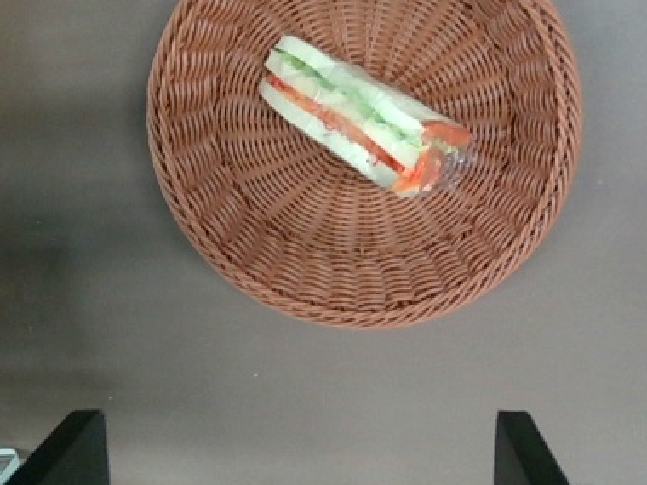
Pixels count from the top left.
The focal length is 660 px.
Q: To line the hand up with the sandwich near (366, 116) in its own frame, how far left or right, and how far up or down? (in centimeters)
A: It's 2 centimeters right and 7 centimeters up.
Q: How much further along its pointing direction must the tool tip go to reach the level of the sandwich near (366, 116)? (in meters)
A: About 0.25 meters, forward only.
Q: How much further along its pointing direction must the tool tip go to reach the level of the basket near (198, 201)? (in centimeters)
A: It's 33 centimeters.
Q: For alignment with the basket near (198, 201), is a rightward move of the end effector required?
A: No.
